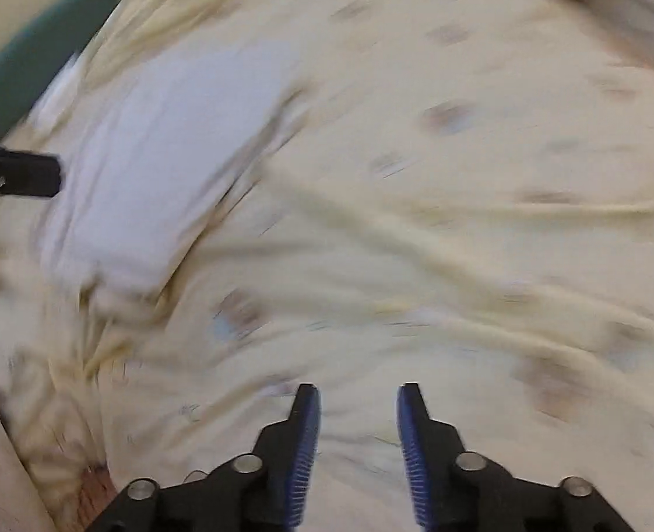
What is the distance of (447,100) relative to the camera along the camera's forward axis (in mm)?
400

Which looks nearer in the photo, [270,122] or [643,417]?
[643,417]

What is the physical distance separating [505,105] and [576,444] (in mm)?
397

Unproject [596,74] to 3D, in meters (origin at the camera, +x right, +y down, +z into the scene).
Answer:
(0.417, -0.324, 0.394)

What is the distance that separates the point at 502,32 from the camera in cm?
43.9

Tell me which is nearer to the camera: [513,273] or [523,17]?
[513,273]

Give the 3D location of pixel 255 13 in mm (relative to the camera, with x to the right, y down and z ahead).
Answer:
(-143, -479, 548)

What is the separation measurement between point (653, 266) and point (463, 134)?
0.27m

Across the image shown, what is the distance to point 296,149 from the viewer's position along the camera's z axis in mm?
394

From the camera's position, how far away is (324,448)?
27.5cm

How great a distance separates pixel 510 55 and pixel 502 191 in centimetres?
26.6

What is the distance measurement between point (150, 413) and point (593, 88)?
0.72m

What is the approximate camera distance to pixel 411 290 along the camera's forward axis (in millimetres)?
316

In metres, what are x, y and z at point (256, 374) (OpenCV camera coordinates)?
(-0.066, 0.099, 0.318)

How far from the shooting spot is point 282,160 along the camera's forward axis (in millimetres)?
391

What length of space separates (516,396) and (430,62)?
1.422 ft

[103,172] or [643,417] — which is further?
[103,172]

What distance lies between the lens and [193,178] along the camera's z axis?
38.3 centimetres

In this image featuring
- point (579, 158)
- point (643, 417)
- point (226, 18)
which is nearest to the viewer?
point (643, 417)

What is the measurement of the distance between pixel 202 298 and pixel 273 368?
108 mm

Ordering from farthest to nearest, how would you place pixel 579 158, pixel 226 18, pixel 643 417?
pixel 226 18 → pixel 579 158 → pixel 643 417

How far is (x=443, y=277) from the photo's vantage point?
12.40 inches

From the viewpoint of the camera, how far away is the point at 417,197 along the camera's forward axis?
0.35 metres
